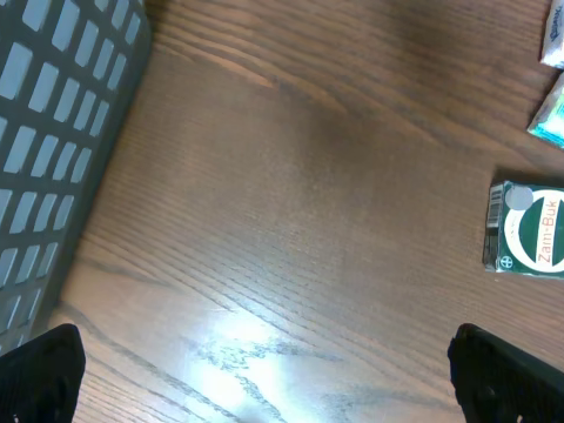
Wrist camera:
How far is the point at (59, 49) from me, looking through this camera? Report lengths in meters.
about 0.198 meters
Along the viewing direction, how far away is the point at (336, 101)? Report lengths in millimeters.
about 307 millimeters
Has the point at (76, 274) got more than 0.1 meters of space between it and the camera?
yes
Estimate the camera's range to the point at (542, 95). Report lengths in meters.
about 0.294 meters
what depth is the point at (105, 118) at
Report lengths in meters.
about 0.274 meters
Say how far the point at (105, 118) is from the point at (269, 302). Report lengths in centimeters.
about 18.7 centimeters
